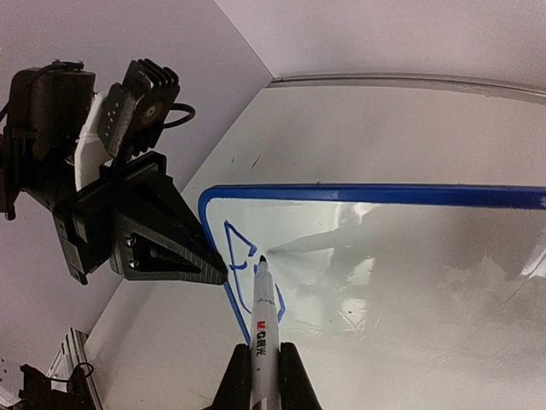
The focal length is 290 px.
measured depth of the point at x=339, y=363: 9.5 in
shallower of the point at x=485, y=79 and the point at x=514, y=156: the point at x=514, y=156
estimated 3D distance, the point at x=172, y=40 to the point at x=289, y=214: 21.7 in
